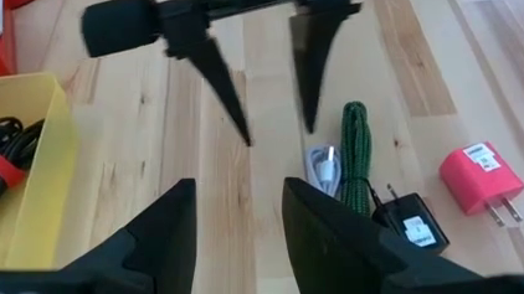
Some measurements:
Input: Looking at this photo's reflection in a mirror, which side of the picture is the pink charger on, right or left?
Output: left
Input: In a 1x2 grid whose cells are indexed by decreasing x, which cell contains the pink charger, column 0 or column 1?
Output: column 0
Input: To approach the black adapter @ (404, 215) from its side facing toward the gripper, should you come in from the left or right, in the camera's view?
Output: left
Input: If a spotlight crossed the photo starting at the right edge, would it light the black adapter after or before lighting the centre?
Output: before
